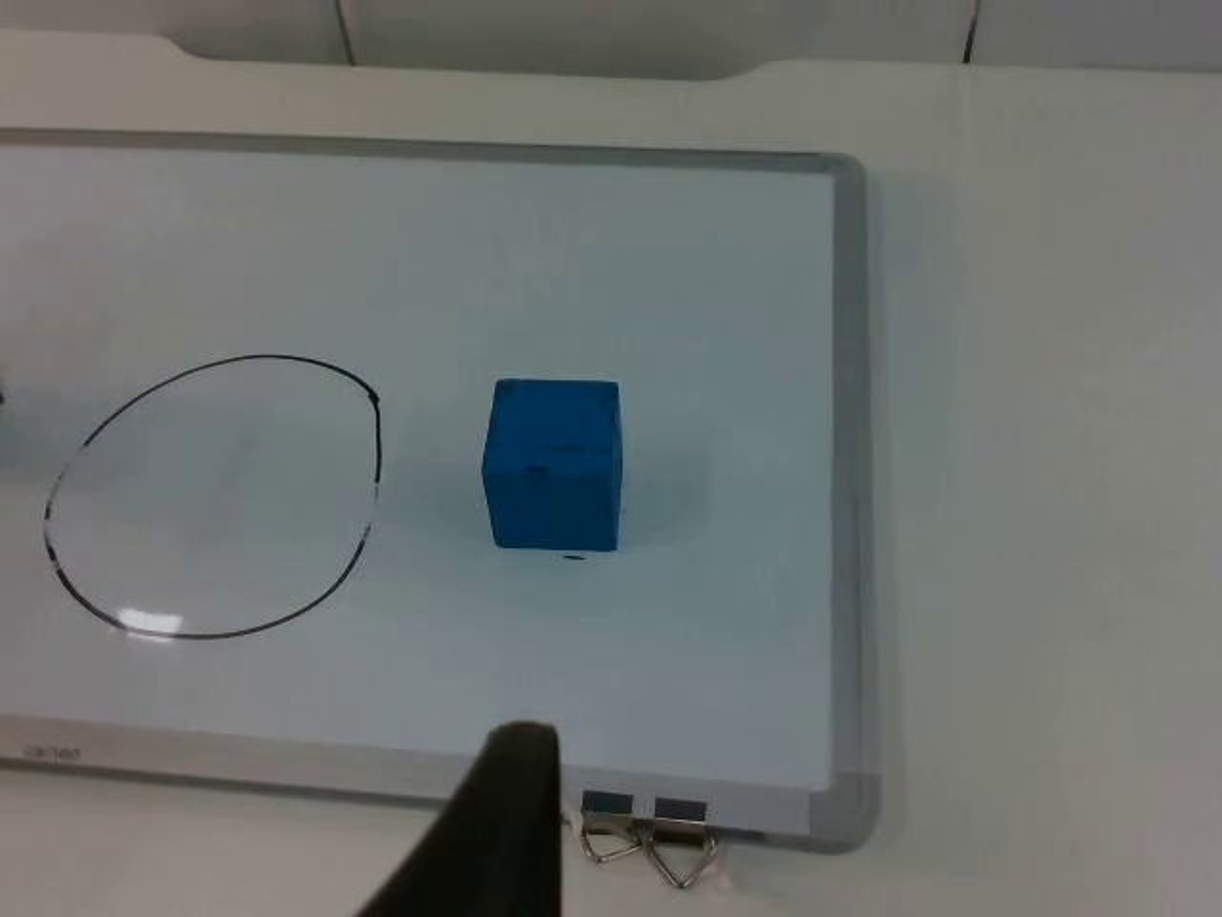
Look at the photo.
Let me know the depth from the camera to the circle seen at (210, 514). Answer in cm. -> Its depth is about 49 cm.
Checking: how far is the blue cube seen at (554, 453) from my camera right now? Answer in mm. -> I'd estimate 428 mm.
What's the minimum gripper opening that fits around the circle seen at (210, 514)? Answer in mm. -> Roughly 142 mm.
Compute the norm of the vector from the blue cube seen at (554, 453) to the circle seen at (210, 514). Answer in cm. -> About 16 cm, straight-line.
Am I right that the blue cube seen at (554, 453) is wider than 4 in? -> no
